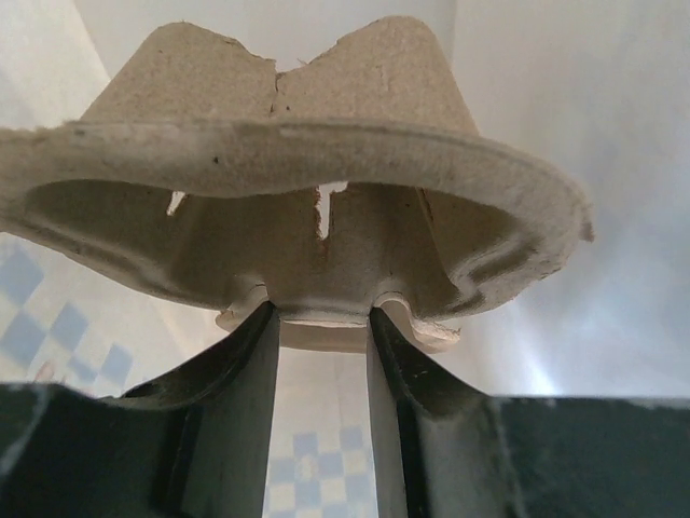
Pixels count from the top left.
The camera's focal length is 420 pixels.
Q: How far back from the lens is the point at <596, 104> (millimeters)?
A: Depth: 166 mm.
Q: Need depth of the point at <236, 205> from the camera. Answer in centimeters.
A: Looks like 13.1 cm.
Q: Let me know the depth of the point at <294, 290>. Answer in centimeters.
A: That's 14.2 cm.
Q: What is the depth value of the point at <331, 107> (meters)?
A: It's 0.070 m away.
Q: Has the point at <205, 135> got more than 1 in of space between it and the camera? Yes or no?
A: yes
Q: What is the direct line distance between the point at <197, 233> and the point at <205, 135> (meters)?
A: Around 0.079 m.
